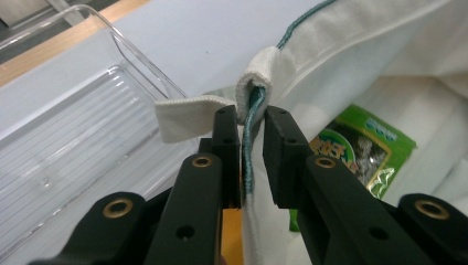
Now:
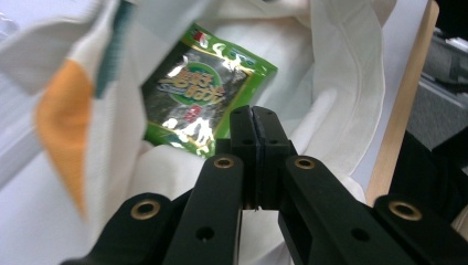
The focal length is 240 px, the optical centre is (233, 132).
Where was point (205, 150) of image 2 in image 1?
hidden
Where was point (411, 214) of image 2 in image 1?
on the gripper
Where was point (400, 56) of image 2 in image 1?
out of view
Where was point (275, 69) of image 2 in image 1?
[416, 146]
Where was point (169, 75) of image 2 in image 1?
hidden
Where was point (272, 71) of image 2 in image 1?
[414, 150]
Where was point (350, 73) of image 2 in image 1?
out of view
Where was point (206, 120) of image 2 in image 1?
hidden
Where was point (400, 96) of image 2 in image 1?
out of view
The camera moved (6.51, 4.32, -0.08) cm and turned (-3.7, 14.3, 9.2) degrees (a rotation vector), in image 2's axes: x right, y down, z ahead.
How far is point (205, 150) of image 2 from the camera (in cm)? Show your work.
Same point in image 1: hidden, so can't triangulate
Depth by eye ≈ 19.9 cm
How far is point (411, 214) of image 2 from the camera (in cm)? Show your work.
Same point in image 1: it moves with the camera, so can't triangulate
Depth by eye ≈ 6.0 cm
